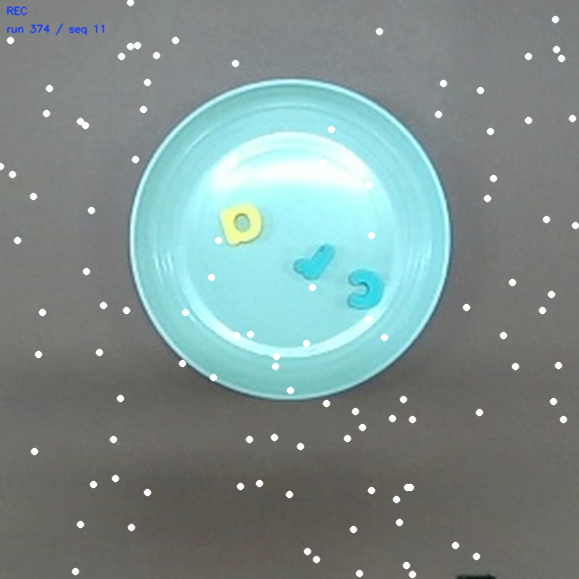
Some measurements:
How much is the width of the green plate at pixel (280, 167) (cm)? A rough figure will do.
20 cm.
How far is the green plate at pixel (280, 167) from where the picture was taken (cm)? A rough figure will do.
53 cm.
